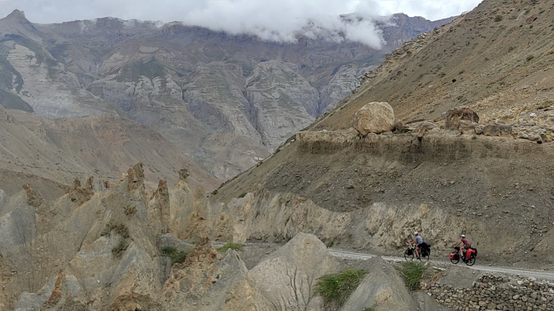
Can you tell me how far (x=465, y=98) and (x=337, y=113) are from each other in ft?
103

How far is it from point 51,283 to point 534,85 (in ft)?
107

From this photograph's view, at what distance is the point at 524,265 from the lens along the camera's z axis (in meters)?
20.2

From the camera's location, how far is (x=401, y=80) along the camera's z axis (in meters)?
70.3

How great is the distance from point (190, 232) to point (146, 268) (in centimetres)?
1633

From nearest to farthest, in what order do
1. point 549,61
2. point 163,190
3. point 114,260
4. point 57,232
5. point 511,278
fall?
point 511,278, point 114,260, point 57,232, point 163,190, point 549,61

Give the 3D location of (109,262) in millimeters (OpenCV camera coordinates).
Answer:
(-6848, 4392, 21953)

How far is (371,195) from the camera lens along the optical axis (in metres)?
31.6

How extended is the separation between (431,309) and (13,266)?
18.0 m

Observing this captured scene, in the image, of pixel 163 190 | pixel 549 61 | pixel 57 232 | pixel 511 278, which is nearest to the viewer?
pixel 511 278

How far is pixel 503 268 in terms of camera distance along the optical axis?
19.6 m

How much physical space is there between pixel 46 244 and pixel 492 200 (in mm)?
20927

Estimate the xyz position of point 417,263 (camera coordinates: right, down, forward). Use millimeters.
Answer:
(5343, 4107, 20344)

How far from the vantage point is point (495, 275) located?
17.9 m

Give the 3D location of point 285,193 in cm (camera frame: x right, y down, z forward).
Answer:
(64, 284, 3981)

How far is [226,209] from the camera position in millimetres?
47781

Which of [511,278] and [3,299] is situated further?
[3,299]

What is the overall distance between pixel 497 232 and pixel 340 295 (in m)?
7.75

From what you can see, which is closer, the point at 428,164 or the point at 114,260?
the point at 114,260

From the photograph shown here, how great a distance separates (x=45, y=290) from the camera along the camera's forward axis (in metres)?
20.5

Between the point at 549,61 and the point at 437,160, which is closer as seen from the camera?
the point at 437,160

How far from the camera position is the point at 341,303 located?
19297mm

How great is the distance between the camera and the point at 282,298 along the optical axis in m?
20.0
